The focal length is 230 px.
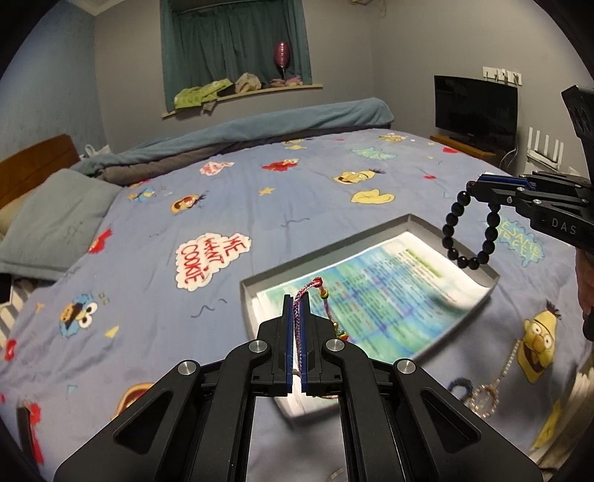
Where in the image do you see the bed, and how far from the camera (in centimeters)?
(260, 178), 68.6 centimeters

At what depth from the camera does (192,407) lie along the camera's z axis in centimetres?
4.7

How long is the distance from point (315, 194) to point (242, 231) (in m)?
0.198

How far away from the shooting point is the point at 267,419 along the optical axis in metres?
0.171

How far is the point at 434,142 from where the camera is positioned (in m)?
0.835

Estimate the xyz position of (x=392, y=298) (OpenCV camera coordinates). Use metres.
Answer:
(0.122, 0.068, 0.268)

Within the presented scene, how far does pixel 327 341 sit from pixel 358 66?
280.2cm

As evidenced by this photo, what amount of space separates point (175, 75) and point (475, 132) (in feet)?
8.538

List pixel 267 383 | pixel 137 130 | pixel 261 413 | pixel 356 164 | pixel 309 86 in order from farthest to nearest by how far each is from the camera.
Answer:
pixel 309 86, pixel 137 130, pixel 356 164, pixel 261 413, pixel 267 383

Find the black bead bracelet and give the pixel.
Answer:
[469, 230]

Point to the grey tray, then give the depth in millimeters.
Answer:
[420,222], 336 millimeters

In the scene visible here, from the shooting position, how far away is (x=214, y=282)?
338 millimetres

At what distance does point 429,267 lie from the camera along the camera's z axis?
0.293 meters

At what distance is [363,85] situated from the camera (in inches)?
80.84

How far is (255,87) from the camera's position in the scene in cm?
191.4

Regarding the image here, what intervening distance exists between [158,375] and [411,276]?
36.2 centimetres

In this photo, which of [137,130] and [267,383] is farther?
[137,130]

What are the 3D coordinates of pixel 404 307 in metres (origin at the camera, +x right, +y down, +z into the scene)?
(0.133, 0.077, 0.253)

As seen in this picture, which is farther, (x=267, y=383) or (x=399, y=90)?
(x=399, y=90)

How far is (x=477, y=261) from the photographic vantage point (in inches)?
6.22
